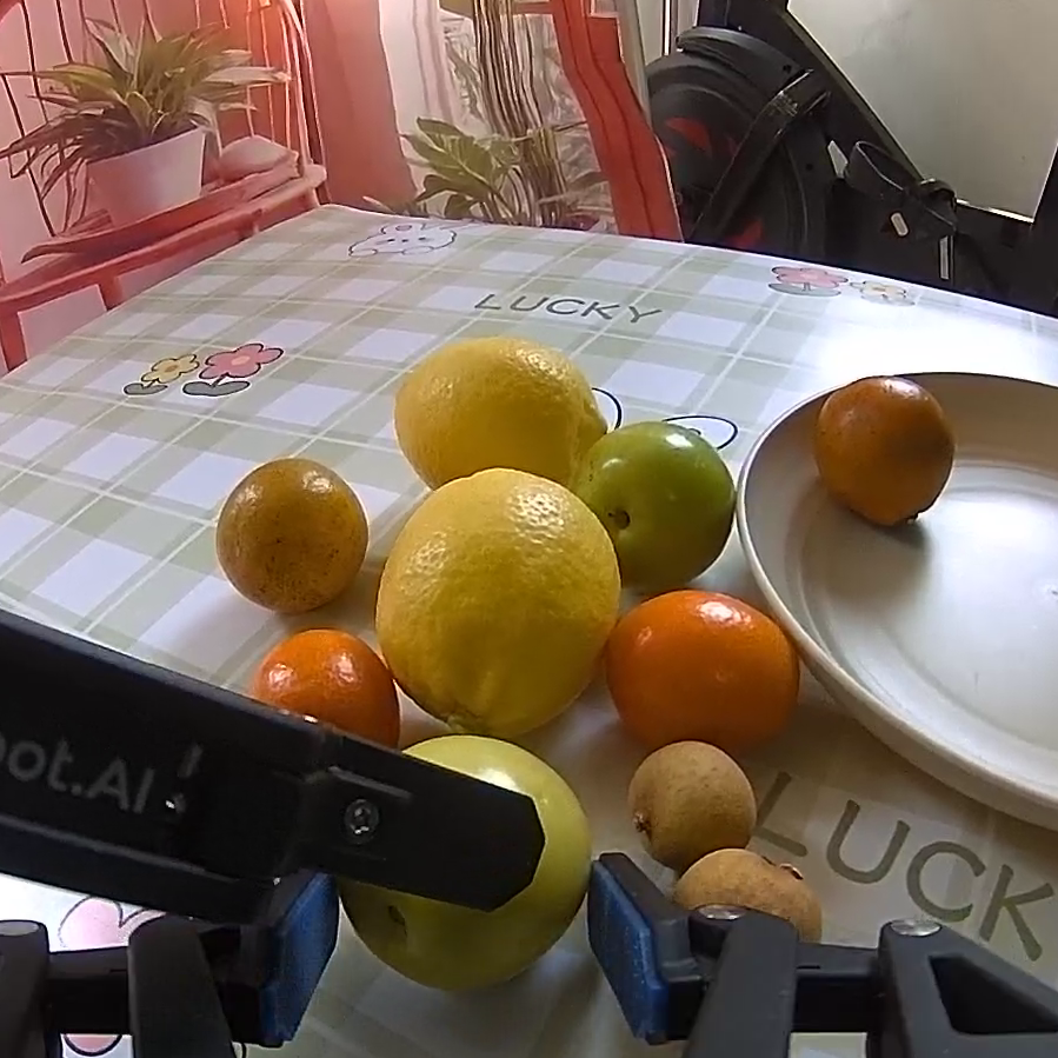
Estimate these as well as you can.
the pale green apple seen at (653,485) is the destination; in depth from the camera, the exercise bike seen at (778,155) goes closer
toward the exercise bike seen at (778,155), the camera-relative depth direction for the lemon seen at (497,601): farther
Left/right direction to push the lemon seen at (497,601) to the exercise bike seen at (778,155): right.
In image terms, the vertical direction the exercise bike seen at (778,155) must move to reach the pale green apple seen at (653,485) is down.
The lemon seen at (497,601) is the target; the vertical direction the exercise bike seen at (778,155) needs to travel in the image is down.
